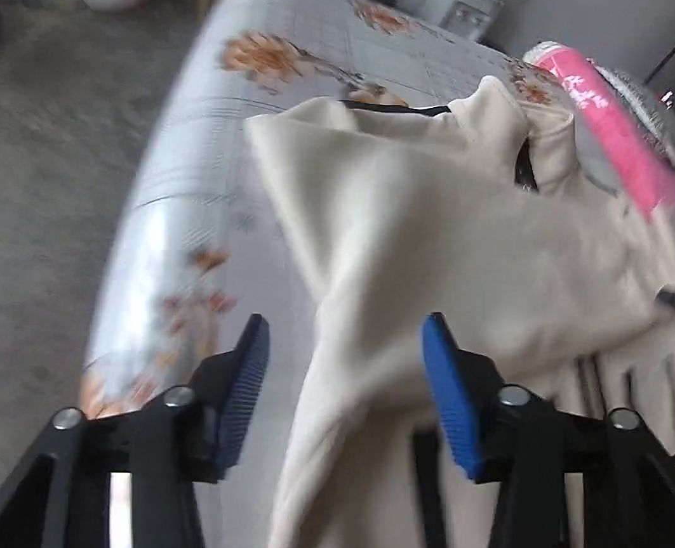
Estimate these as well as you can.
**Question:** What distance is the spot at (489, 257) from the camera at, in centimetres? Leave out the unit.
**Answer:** 25.6

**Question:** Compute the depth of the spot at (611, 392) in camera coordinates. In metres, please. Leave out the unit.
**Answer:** 0.260

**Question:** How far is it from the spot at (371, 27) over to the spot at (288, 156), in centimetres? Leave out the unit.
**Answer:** 31.9

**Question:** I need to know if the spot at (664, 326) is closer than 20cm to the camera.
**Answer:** No

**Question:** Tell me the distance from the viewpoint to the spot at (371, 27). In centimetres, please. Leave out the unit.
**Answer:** 42.1

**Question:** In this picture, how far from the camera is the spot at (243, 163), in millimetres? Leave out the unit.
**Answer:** 240

